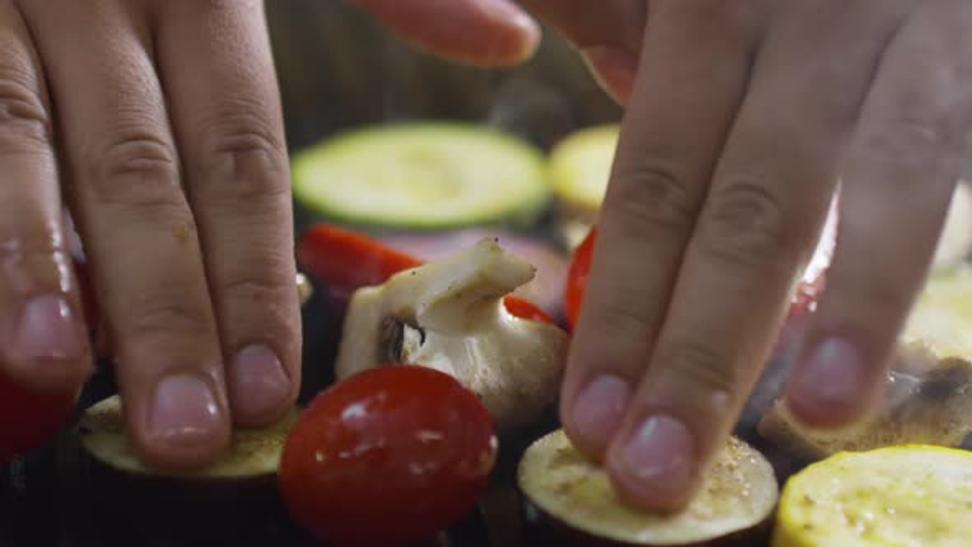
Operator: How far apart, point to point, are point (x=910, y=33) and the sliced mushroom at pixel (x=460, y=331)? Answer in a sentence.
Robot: Between point (x=910, y=33) and the sliced mushroom at pixel (x=460, y=331), the distance is 105mm.
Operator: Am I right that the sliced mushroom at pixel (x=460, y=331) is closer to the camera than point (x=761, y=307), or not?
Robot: No
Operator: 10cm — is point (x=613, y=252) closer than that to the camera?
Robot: No
